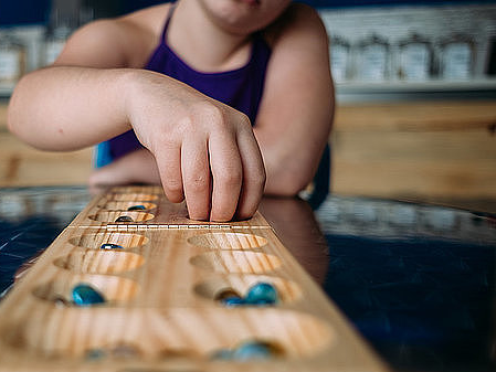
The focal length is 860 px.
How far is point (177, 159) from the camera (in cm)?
147.6
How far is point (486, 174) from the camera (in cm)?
312.1
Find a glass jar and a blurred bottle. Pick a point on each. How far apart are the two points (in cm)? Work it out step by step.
Glass jar: pixel (372, 60), depth ≈ 319.9 cm
Blurred bottle: pixel (414, 59), depth ≈ 317.7 cm
Offset across the image ≈ 14.9 cm
Depth offset = 319.9 − 317.7 = 2.2 cm
Straight-line distance = √(offset across the image² + depth offset²) = √(14.9² + 2.2²) = 15.1 cm
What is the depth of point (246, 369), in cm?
114.8
